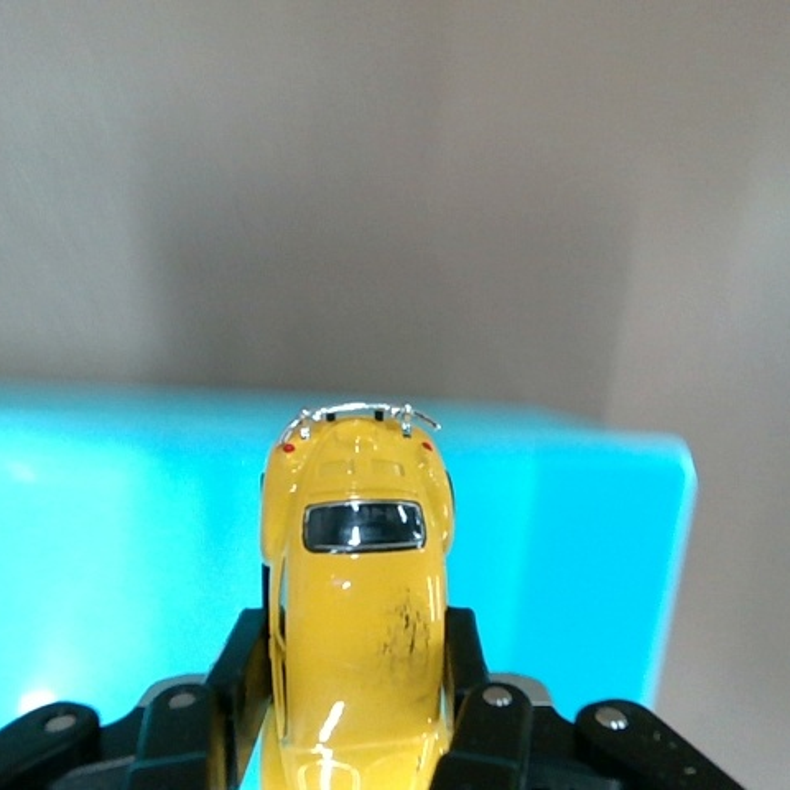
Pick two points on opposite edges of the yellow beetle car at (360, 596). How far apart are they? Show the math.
Real span ≈ 4.1 cm
Endpoints: (267, 596), (445, 596)
Span in the image = 445 − 267 = 178 px
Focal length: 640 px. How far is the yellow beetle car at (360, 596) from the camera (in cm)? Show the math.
Depth = focal length × real span ÷ span in the image = 640 × 4.1 ÷ 178 = 14.7 cm
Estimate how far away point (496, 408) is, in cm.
33.3
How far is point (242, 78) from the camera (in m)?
0.26
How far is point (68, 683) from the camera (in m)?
0.29
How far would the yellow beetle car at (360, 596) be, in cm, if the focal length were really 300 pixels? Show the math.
Depth = focal length × real span ÷ span in the image = 300 × 4.1 ÷ 178 = 6.9 cm
